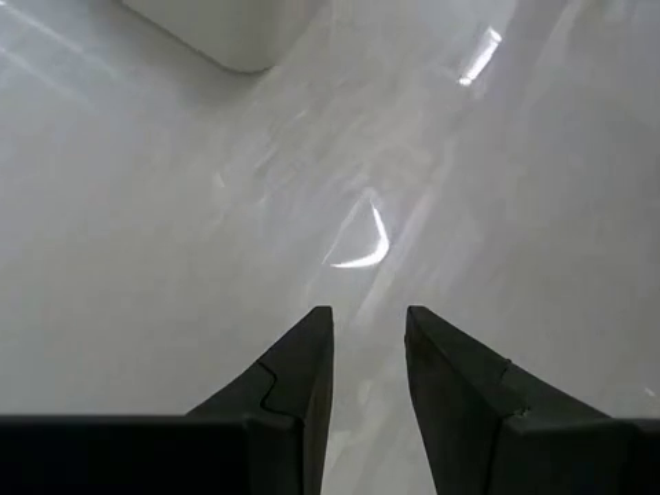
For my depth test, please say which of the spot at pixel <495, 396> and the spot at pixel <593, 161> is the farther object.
spot at pixel <593, 161>

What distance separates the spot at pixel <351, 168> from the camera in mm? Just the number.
278

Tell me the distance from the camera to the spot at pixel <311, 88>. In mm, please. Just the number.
288

